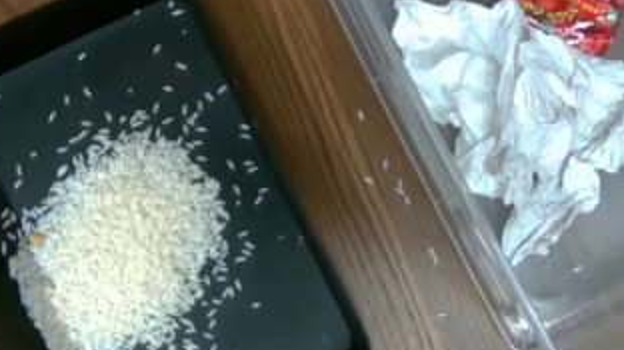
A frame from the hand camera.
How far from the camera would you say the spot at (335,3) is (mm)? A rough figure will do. 411 millimeters
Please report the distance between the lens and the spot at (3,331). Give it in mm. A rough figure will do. 395 millimeters
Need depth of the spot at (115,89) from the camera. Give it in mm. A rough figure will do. 413 millimeters
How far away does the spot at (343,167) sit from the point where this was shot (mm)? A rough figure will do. 409 millimeters
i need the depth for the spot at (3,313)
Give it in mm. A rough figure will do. 401 millimeters
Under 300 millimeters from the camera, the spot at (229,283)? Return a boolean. False
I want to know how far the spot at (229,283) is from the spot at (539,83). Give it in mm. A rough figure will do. 221 millimeters
